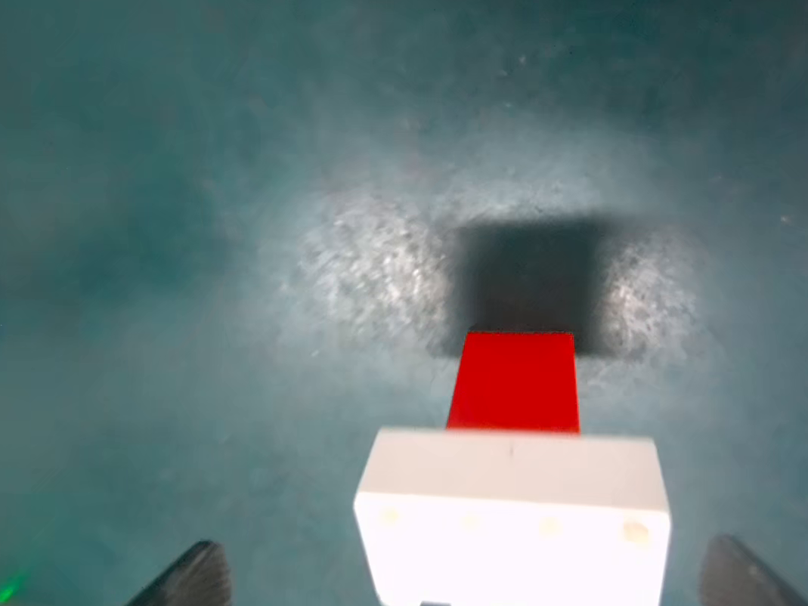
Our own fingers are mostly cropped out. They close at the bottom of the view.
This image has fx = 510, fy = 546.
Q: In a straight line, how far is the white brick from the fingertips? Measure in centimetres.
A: My estimate: 1.7cm.
